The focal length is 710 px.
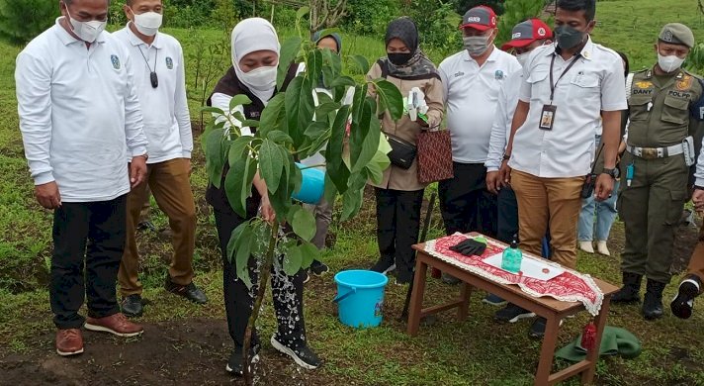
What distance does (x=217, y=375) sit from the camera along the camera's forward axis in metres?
3.26

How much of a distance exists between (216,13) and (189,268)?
6.62 meters

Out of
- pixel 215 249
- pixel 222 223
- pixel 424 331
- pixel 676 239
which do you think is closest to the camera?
pixel 222 223

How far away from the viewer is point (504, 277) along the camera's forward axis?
3453mm

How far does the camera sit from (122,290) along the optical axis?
3.93 metres

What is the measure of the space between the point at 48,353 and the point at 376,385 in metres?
1.53

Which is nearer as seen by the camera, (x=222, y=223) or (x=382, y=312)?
(x=222, y=223)

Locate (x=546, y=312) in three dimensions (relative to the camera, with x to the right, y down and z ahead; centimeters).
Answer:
(88, 54, 324)

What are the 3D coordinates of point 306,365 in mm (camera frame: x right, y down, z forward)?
(-221, 828, 3424)

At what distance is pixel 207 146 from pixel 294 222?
0.37 m

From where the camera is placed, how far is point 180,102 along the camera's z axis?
13.1ft

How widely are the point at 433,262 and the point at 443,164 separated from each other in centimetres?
88

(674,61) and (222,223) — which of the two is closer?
(222,223)

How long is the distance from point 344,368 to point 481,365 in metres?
0.73

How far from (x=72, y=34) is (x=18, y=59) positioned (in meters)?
0.25

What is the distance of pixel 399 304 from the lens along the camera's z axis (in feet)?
14.4

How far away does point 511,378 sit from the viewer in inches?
141

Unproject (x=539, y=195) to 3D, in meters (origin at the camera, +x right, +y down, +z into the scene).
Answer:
(1.03, 0.01, 3.92)

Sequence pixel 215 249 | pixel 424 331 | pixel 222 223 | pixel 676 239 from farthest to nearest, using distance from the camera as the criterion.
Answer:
pixel 676 239 → pixel 215 249 → pixel 424 331 → pixel 222 223

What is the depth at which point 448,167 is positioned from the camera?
4.47 m

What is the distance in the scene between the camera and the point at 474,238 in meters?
3.96

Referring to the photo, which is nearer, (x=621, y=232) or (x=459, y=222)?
(x=459, y=222)

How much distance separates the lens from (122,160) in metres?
3.28
